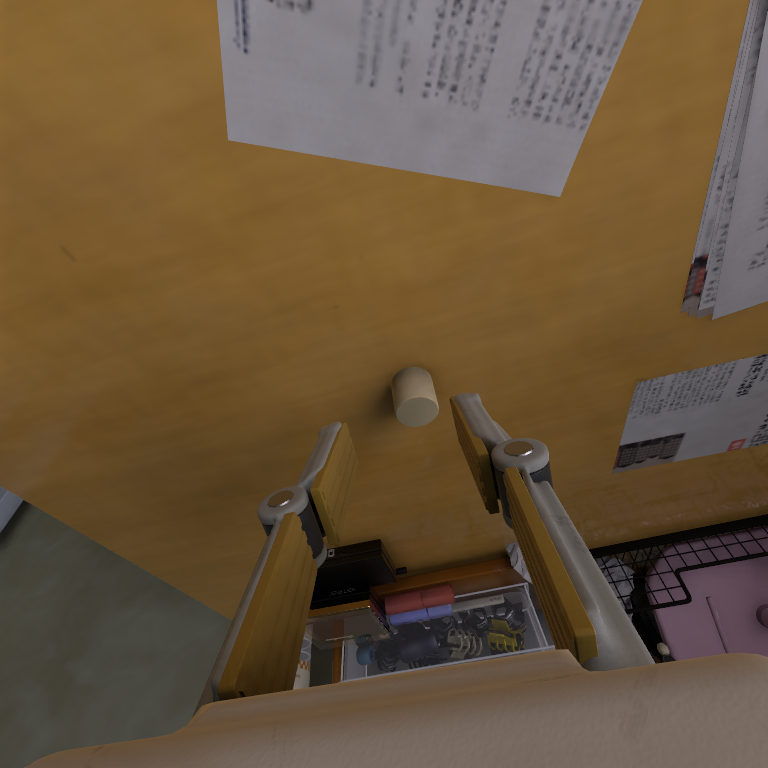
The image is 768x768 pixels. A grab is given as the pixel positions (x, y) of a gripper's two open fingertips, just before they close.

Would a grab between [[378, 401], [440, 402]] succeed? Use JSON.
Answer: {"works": true}

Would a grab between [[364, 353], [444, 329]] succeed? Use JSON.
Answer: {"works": false, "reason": "misses"}

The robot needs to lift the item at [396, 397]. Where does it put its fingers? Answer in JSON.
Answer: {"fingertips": [[375, 395], [450, 381]]}

